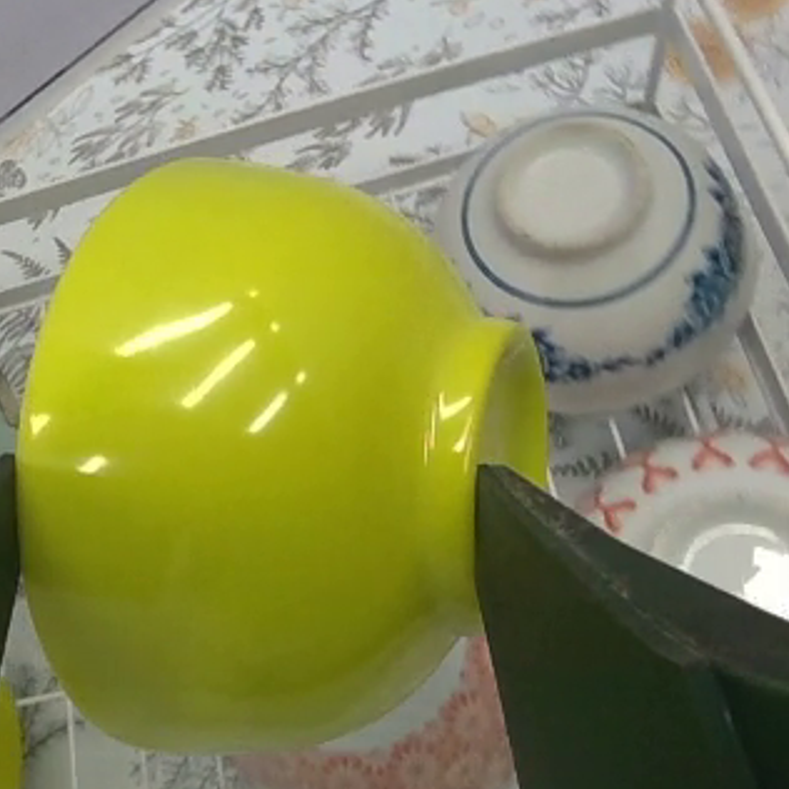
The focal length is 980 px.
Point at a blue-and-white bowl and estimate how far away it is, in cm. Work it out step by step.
Pixel: (600, 258)
Edges: (525, 123), (693, 375)
Apparent size = √((693 − 525)² + (375 − 123)²) = 303 px
Actual size ≈ 10.3 cm
Depth = focal length × actual size / apparent size = 980 × 10.3 / 303 = 33.3 cm
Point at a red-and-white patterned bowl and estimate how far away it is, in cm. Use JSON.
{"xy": [750, 535], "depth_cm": 26.3}
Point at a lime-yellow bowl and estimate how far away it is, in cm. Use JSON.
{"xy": [253, 445], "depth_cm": 13.5}
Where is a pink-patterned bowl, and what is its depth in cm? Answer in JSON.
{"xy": [400, 782], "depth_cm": 28.0}
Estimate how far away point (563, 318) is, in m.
0.32
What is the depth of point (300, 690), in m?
0.14
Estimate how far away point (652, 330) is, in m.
0.32
